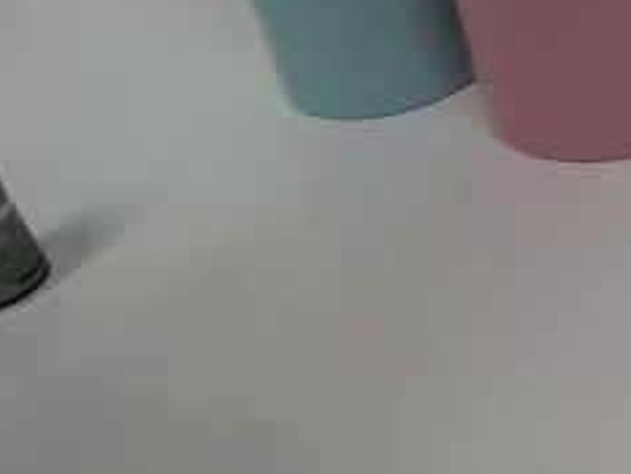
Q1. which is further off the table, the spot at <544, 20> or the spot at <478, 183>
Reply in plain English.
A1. The spot at <544, 20> is higher.

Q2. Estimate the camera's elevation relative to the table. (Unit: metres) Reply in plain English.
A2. It's 0.299 m up.

